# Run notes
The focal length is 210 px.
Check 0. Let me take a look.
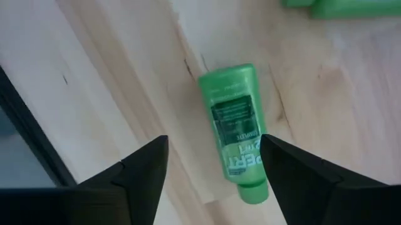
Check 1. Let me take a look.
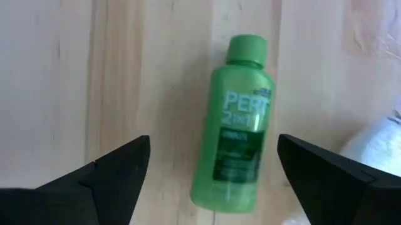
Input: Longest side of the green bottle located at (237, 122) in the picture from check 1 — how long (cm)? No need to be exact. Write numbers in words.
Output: ten centimetres
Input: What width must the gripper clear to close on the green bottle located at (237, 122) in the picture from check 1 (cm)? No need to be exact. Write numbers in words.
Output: three centimetres
